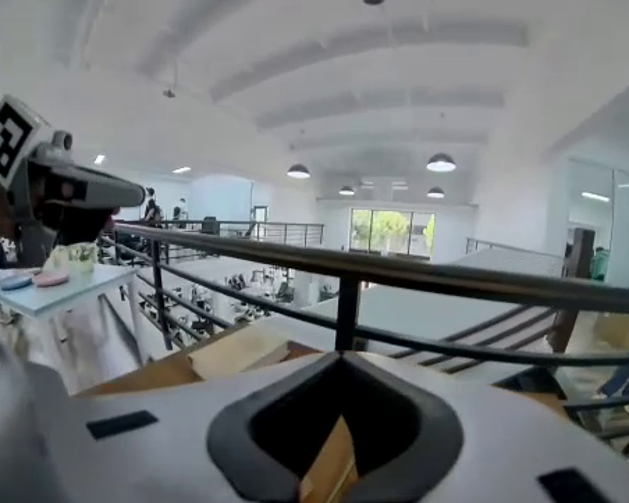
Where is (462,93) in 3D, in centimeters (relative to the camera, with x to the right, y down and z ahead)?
(253.5, -284.2, 262.2)

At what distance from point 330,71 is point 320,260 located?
3818 mm

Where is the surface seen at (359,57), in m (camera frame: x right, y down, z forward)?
(0.588, -2.980, 2.475)

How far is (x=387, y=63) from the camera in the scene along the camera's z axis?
2.471 metres

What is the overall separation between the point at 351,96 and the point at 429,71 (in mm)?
1539

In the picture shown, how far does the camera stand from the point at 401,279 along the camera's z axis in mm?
511

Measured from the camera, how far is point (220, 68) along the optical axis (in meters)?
2.929

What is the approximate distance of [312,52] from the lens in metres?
2.503

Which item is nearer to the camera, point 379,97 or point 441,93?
point 441,93

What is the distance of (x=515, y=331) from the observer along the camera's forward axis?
1326mm

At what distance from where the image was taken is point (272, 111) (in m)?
4.264

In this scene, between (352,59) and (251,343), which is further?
(352,59)

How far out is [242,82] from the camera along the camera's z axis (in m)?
3.265

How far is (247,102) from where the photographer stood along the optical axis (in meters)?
3.934

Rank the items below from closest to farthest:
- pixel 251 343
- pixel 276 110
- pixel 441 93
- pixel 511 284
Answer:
pixel 511 284
pixel 251 343
pixel 441 93
pixel 276 110

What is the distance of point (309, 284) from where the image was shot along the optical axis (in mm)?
8918

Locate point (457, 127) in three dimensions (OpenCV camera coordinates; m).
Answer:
(3.017, -2.737, 3.509)

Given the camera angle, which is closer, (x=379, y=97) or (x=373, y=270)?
(x=373, y=270)

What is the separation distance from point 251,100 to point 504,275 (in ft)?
16.845

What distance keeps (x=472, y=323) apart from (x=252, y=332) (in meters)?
1.917

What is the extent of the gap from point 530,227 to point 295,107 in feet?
16.254

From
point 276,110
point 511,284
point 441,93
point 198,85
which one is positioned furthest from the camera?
point 276,110

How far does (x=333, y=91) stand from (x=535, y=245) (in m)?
4.299
